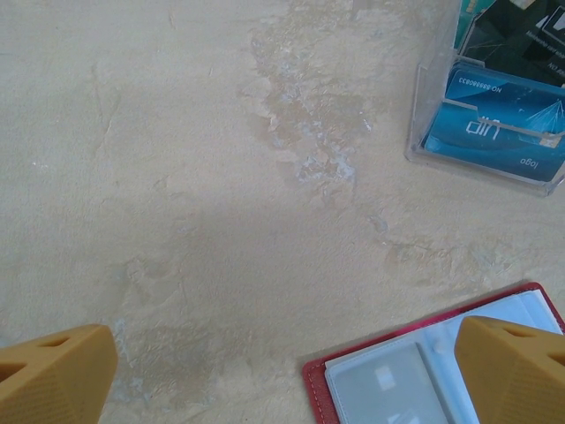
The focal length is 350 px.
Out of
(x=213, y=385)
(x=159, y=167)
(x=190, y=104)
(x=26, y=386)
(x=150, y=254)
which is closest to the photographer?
(x=26, y=386)

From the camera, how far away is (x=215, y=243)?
21.3 centimetres

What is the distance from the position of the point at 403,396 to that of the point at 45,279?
21.0cm

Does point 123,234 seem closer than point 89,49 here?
Yes

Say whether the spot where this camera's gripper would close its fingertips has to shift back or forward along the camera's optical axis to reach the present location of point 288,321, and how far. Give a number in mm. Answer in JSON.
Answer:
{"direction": "forward", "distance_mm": 105}

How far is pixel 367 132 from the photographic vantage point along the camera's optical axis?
0.833 feet

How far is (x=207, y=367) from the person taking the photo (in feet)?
0.61

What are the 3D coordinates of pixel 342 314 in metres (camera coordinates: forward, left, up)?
(0.203, -0.038, -0.061)

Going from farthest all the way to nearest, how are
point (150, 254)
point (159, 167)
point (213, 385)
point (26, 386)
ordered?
point (159, 167) → point (150, 254) → point (213, 385) → point (26, 386)

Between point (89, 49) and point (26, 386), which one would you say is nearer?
point (26, 386)

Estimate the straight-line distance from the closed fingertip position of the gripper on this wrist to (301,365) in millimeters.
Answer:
110

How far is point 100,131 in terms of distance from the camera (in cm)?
23.8

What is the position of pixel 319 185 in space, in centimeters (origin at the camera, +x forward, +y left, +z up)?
(23.4, -2.7, 1.7)

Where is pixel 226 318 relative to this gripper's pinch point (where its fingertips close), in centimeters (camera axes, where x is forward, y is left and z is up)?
(10.3, 3.1, -2.8)

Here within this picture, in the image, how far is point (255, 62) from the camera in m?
0.27

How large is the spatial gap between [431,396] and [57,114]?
296mm

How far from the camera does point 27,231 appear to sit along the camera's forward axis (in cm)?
20.7

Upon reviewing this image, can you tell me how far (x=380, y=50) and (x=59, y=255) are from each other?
0.926 feet

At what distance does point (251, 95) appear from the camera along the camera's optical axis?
0.850ft

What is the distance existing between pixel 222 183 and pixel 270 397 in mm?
131

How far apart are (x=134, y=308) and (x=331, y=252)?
0.12m

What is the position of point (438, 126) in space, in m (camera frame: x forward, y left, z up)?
(0.230, -0.107, 0.056)

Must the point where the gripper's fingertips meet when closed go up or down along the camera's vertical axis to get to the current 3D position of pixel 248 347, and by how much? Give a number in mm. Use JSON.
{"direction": "down", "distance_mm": 43}

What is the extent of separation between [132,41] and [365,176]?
210mm

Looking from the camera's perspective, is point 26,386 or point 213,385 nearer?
point 26,386

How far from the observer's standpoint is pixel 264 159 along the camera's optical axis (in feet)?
0.78

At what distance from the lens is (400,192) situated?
0.24m
